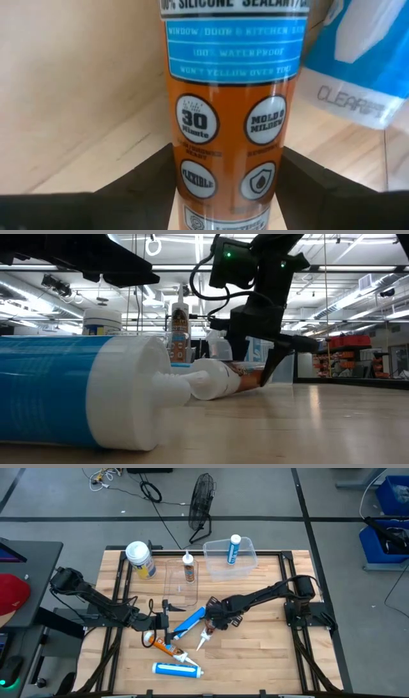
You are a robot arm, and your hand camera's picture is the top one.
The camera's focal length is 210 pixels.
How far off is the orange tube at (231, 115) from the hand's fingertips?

0.048 m

